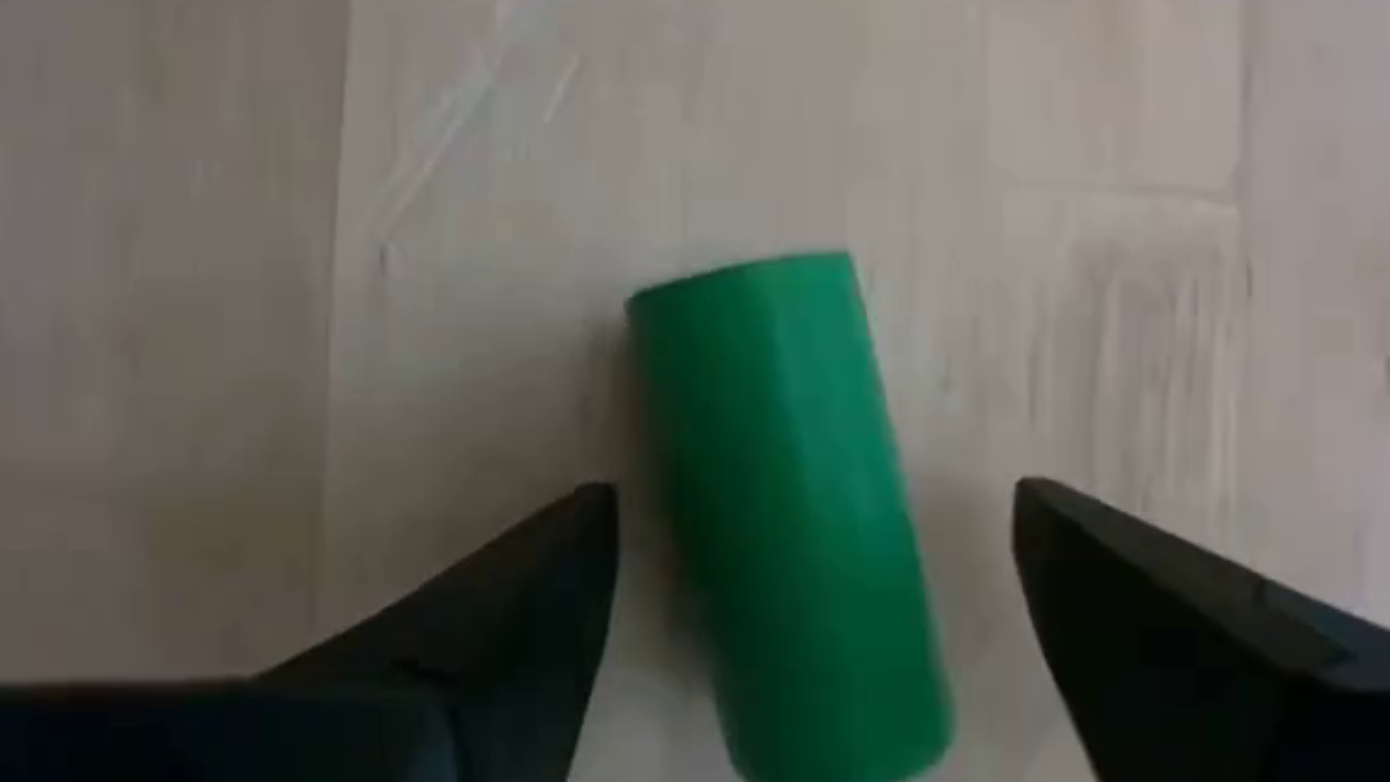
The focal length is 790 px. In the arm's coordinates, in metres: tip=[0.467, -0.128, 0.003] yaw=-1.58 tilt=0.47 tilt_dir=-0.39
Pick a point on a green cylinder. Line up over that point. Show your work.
Green cylinder: pixel (792, 510)
Where the gripper would land: (812, 505)
Error right in the picture ≈ -0.008 m
Error up in the picture ≈ 0.002 m
Picture right, in the arm's axes = (cos(yaw), sin(yaw)) = (cos(-1.58), sin(-1.58)) = (-0.009, -1.000)
Picture up, in the arm's axes = (-sin(yaw), cos(yaw)) = (1.000, -0.009)
Move = error right × picture right + error up × picture up = -0.008 × (-0.009, -1.000) + 0.002 × (1.000, -0.009) = (0.002, 0.008) m
Target = tip + move = (0.467, -0.128) + (0.002, 0.008) = (0.469, -0.120) m
Length of the move = √(0.002² + 0.008²) = 0.008 m
Lined up to begin with (within 0.02 m)? 0.008 < 0.02, so yes
